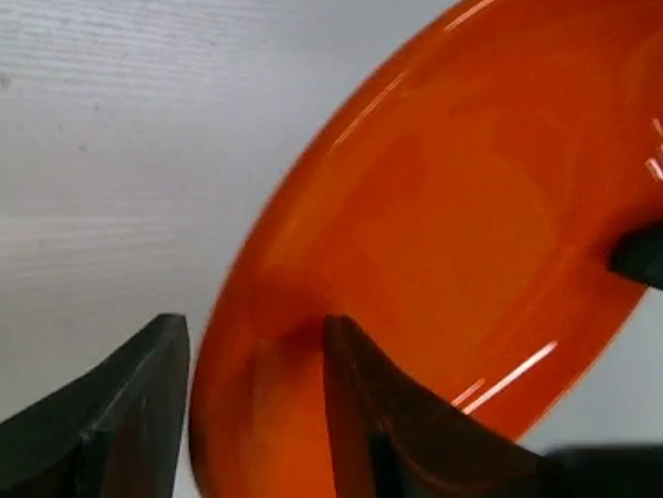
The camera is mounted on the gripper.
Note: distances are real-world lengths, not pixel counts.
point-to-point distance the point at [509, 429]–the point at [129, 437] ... 14.4 cm
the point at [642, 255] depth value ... 19.9 cm
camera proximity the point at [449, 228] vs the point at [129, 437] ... the point at [129, 437]
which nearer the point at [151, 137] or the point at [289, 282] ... the point at [289, 282]
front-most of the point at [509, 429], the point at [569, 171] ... the point at [569, 171]
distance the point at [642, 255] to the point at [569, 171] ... 3.7 cm
